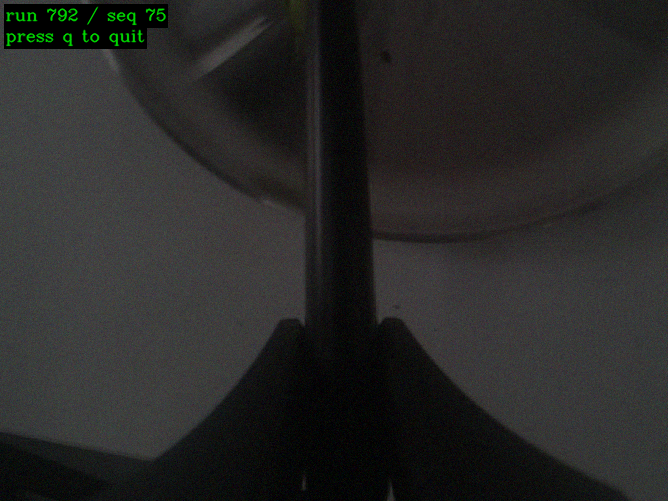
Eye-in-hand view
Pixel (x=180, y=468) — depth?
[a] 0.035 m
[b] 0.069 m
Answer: b
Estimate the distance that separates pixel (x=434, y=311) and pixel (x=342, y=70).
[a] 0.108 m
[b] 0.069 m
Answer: a
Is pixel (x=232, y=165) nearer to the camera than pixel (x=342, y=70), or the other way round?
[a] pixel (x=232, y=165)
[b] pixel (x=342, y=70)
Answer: b
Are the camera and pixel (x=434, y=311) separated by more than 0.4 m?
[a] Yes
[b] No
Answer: b
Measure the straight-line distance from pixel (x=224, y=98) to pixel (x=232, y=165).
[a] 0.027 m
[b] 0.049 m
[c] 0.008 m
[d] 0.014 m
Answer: a
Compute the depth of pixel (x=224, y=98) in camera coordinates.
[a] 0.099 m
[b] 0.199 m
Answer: b
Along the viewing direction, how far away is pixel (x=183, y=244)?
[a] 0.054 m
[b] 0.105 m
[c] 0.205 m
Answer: c
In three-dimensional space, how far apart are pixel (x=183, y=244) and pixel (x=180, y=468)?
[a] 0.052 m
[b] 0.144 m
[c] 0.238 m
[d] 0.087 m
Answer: b
